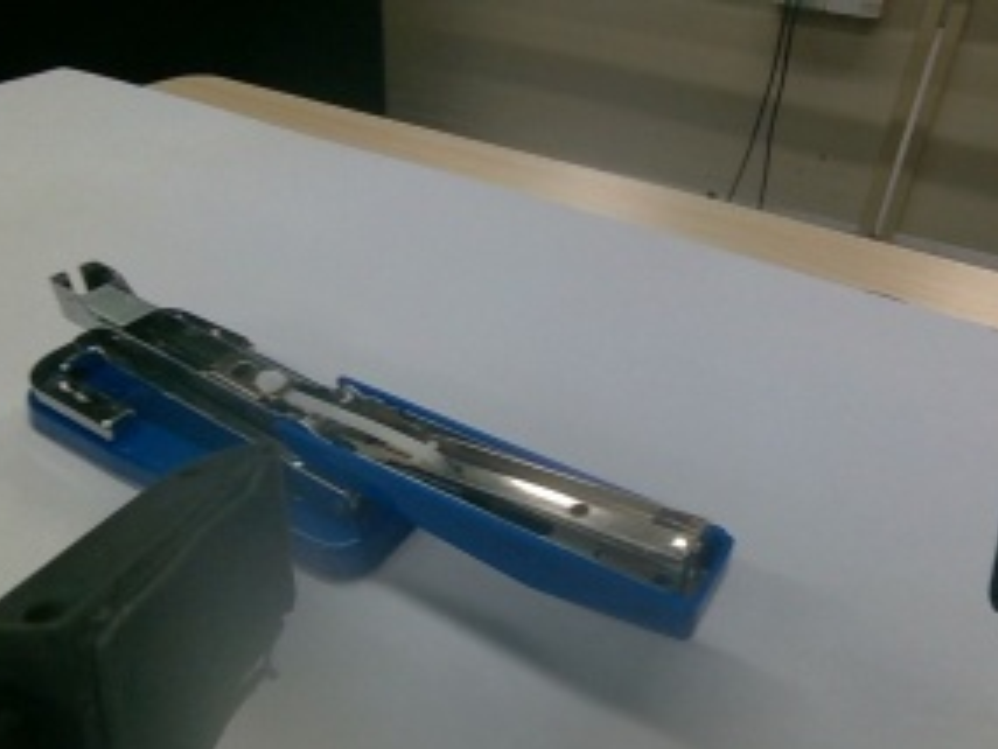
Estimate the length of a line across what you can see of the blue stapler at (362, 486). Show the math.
Physical size ≈ 4.7 cm
Edge pixels: (325, 575), (399, 401)
Size in the image = √((399 − 325)² + (575 − 401)²) = 189 px
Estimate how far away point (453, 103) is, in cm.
157.4
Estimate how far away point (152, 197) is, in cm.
36.1
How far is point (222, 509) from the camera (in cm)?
7.6
